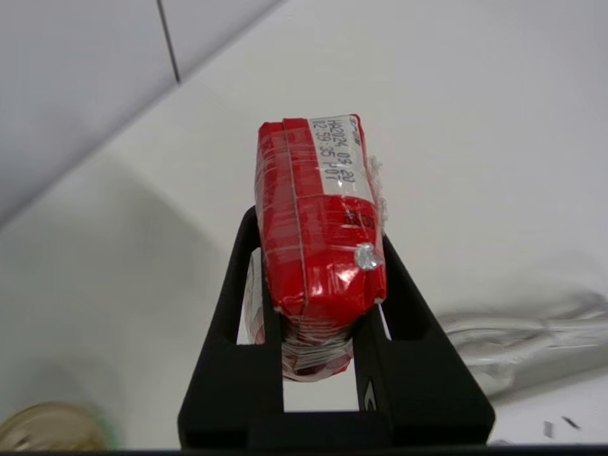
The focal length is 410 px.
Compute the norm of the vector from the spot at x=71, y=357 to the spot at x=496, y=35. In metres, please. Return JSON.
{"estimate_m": 0.457}

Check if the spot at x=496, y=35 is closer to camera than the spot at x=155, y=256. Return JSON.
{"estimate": false}

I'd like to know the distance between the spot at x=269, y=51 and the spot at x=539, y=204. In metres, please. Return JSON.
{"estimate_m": 0.263}

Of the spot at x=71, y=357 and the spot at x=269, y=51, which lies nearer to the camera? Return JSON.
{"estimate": "spot at x=71, y=357"}

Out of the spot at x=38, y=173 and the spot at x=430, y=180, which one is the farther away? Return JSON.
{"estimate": "spot at x=430, y=180"}

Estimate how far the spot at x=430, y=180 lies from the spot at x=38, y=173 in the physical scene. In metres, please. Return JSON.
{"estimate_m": 0.294}

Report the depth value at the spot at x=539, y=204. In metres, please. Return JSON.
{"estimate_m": 0.328}

